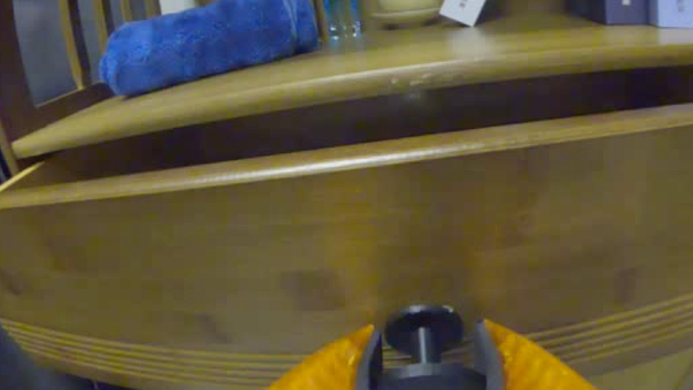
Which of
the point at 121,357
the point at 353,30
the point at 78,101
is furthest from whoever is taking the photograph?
the point at 353,30

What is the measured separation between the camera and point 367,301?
0.468 feet

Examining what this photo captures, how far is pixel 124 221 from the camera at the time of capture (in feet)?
0.474

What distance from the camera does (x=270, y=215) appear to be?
0.436 feet

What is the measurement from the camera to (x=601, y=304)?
0.134 m

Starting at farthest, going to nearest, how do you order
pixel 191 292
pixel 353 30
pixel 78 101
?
pixel 353 30, pixel 78 101, pixel 191 292

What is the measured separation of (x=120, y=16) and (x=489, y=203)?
0.422 m

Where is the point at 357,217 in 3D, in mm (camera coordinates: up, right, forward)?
(-7, 3, 128)

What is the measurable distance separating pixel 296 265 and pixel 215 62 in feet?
0.742

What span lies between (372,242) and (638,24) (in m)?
0.286

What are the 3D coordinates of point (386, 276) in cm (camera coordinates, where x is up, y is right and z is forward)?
(-3.0, 1.2, 13.7)

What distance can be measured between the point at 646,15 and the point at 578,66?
0.150 metres

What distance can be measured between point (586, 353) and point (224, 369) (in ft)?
0.472

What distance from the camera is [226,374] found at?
0.553ft

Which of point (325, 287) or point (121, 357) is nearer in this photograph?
point (325, 287)

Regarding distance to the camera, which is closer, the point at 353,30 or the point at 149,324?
the point at 149,324

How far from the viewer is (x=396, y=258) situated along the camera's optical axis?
13.3 centimetres

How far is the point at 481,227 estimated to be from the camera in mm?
124

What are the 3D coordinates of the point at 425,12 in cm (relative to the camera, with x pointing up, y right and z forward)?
(20.6, 7.2, 39.5)

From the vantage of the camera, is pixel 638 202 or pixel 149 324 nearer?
pixel 638 202

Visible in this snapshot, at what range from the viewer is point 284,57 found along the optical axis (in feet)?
1.062

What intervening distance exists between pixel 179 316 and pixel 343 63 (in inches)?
6.72

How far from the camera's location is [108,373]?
18.4 centimetres
